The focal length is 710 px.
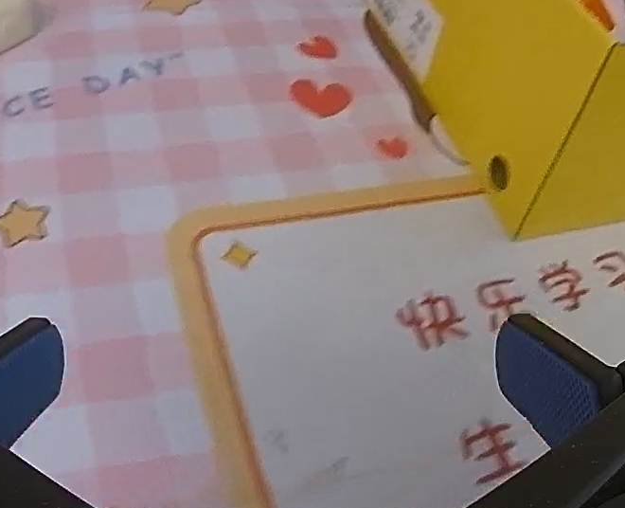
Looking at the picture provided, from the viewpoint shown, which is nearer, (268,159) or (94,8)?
(268,159)

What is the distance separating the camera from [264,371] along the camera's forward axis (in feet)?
0.90

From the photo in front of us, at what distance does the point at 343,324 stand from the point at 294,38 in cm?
20.7

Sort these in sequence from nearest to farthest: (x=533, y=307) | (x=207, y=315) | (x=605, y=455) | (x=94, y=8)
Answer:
(x=605, y=455) → (x=207, y=315) → (x=533, y=307) → (x=94, y=8)

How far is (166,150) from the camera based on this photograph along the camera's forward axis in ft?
1.11

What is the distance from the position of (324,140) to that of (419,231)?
0.07 m

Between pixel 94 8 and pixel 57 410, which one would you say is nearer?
pixel 57 410

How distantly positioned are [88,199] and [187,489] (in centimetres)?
14.3

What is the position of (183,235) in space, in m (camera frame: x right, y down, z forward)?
(-0.057, -0.008, 0.309)

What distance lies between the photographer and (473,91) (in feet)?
1.16

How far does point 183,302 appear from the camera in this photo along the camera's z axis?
287 mm

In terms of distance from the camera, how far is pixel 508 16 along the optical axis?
1.022 feet

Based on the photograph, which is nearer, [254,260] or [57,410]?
[57,410]

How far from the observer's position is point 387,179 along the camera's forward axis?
0.35 m

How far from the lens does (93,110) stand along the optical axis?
1.144 feet

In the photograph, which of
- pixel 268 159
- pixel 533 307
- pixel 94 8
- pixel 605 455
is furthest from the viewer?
pixel 94 8

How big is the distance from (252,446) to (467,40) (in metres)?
0.23

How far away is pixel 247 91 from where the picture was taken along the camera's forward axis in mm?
380

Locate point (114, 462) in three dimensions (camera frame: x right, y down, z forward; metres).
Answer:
(-0.069, 0.075, 0.238)

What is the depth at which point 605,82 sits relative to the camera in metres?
0.27

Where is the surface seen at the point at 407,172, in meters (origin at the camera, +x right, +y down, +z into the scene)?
(0.049, -0.041, 0.360)

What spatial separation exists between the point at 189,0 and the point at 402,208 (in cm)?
20.5

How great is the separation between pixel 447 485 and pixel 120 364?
0.432 ft
